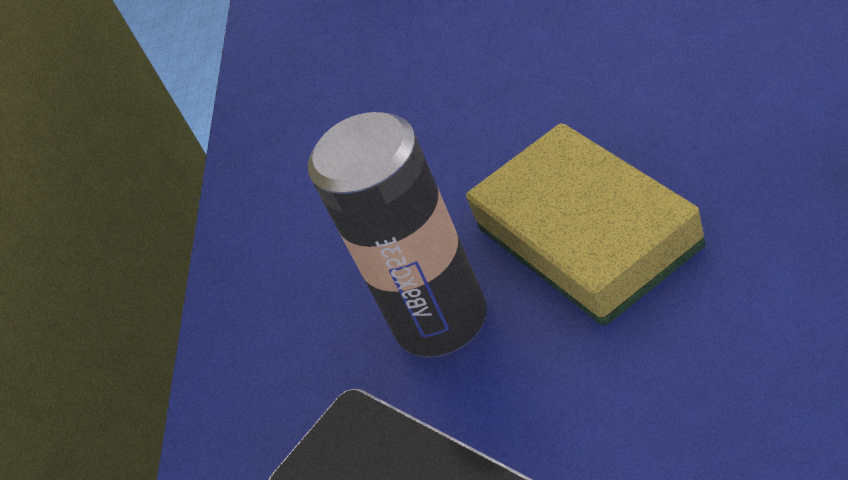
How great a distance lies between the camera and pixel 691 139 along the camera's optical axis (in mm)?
657

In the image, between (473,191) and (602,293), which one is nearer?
(602,293)

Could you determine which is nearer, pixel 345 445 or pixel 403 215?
pixel 403 215

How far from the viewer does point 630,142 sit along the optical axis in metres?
0.671

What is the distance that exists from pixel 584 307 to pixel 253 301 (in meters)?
0.205

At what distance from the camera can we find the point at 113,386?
42.17 inches

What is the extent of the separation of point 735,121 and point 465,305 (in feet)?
0.658

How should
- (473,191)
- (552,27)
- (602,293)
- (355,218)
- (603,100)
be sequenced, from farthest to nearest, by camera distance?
(552,27), (603,100), (473,191), (602,293), (355,218)

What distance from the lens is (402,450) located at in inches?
22.06

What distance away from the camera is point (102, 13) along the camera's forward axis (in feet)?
4.098

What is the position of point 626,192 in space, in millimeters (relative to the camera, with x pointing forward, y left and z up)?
(602, -107, 25)

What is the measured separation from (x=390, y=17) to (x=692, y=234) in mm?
341

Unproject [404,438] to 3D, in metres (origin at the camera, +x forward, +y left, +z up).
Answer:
(0.565, 0.010, -0.099)

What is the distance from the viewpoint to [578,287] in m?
0.576

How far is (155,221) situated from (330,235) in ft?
1.981

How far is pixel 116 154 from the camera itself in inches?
47.15

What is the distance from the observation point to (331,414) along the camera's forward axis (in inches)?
23.22

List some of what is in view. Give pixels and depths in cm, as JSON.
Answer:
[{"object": "can", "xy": [399, 232], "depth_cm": 53.5}]
